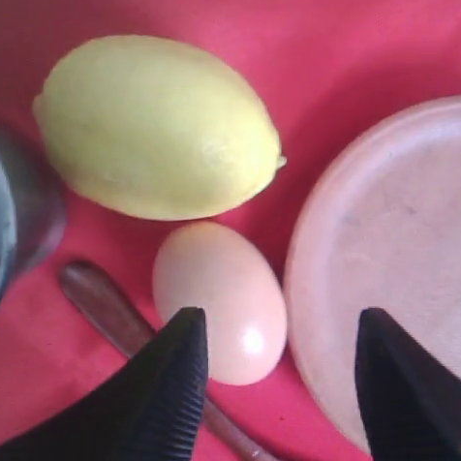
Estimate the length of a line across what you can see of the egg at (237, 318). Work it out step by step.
Physical size ~ 5.6 cm
Edges: (169, 236), (276, 364)
Size in pixels = sqrt((276 - 169)**2 + (364 - 236)**2) = 167 px
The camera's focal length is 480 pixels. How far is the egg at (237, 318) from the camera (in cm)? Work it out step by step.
Depth = focal length * physical size / size in pixels = 480 * 5.6 / 167 = 16.1 cm
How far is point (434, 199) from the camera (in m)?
0.186
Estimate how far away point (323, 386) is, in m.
0.181
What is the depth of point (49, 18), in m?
0.170
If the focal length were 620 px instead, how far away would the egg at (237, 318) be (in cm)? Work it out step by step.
Depth = focal length * physical size / size in pixels = 620 * 5.6 / 167 = 20.8 cm
